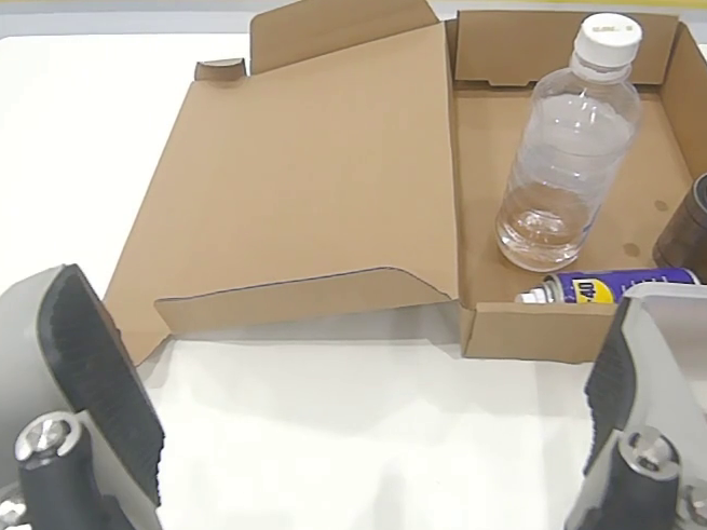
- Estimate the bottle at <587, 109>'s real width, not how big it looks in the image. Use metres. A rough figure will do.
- 0.06 metres.
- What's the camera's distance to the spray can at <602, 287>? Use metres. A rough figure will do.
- 0.33 metres.
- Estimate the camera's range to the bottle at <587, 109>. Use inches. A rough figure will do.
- 11 inches.
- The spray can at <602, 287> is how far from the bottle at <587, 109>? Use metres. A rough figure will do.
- 0.12 metres.
